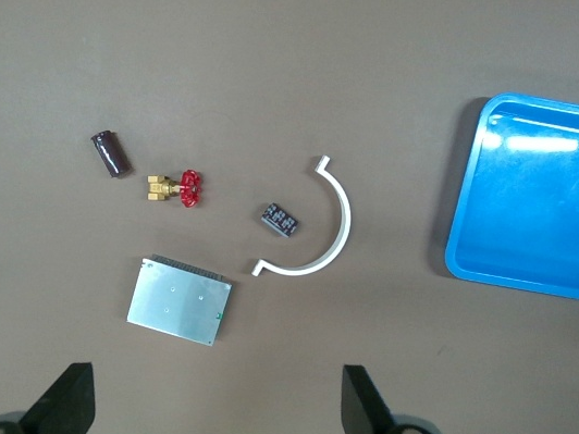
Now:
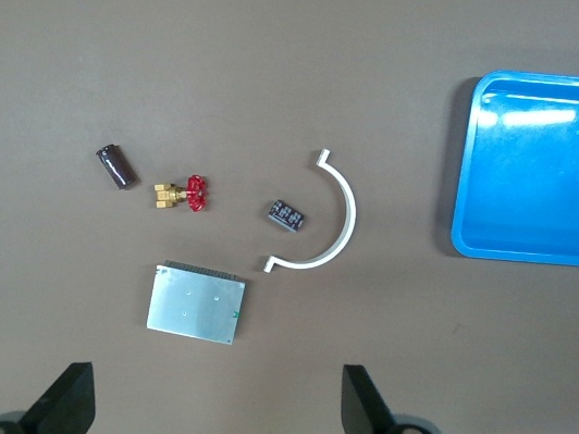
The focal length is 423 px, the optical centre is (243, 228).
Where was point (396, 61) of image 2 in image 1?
[406, 73]
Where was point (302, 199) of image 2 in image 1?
[297, 204]
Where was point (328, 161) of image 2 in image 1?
[327, 168]
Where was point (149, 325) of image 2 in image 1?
[130, 319]
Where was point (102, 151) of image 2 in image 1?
[98, 137]
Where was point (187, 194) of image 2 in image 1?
[181, 188]
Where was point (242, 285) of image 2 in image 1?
[228, 286]
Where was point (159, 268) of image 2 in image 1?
[145, 261]
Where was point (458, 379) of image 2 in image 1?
[438, 400]
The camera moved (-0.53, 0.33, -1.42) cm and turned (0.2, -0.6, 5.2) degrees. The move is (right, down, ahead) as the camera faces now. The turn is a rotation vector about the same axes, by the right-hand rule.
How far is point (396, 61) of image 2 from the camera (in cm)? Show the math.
Match in image 1: (406, 73)
Lens distortion: small
Corrected for the turn = (406, 73) rotated by (-0.2, 0.6, -5.2) degrees = (396, 60)
Shift in y = 60 - 61 = -1 px, too small to triangulate
Depth by eye ≈ 60.1 cm
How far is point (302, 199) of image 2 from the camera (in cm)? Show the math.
Match in image 1: (297, 204)
Lens distortion: small
Corrected for the turn = (297, 204) rotated by (-0.2, 0.6, -5.2) degrees = (299, 200)
Shift in x = 299 - 302 = -3 px, too small to triangulate
Depth by eye ≈ 63.2 cm
